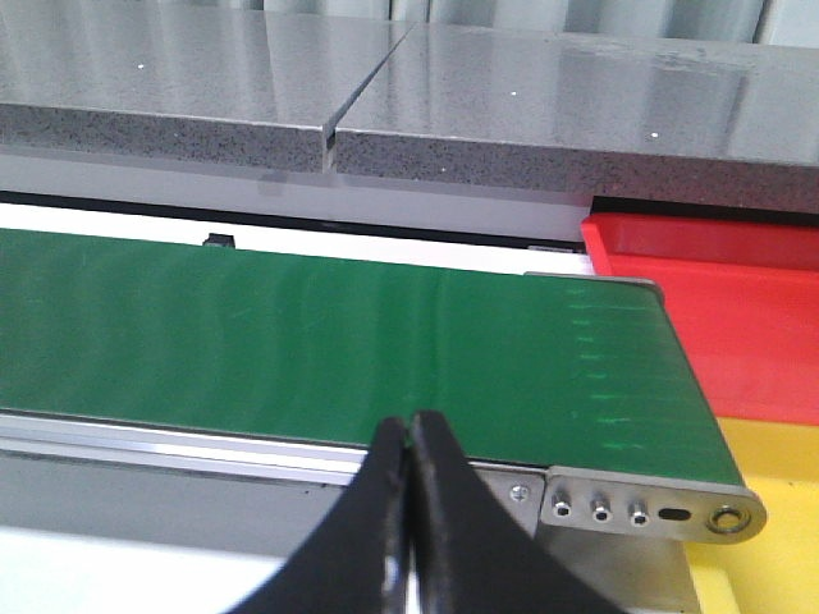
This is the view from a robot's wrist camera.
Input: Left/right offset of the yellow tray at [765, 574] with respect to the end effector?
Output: Approximately 156mm to the right.
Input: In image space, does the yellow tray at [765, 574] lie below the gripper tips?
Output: Yes.
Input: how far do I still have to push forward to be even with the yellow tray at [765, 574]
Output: Estimated 123mm.
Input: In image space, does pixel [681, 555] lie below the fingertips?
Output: Yes.
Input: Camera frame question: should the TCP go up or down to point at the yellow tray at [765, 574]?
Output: Go down to aim at the yellow tray at [765, 574].
